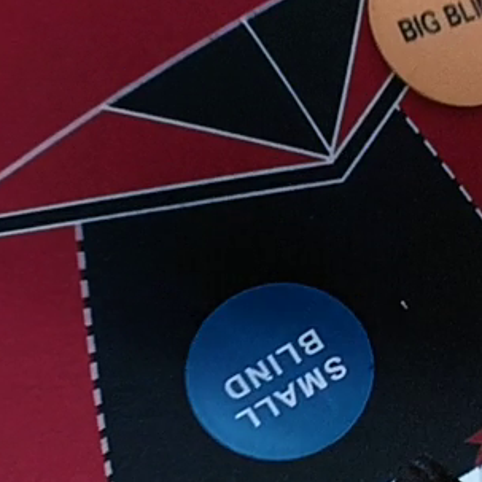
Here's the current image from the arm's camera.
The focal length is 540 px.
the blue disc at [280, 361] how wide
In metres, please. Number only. 0.049
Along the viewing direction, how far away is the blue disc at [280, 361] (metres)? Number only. 0.132
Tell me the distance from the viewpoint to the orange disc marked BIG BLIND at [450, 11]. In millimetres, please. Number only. 123
